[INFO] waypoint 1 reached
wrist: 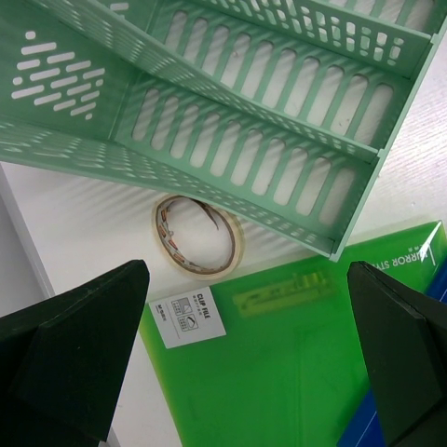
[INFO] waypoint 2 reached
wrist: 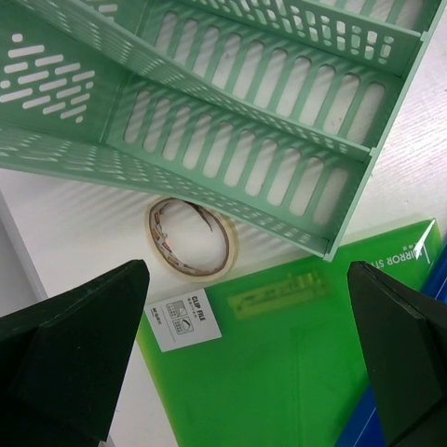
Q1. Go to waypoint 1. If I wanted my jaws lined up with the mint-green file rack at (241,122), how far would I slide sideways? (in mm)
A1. About 13 mm to the left.

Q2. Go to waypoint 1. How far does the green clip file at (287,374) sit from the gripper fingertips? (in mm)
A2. About 246 mm straight-line.

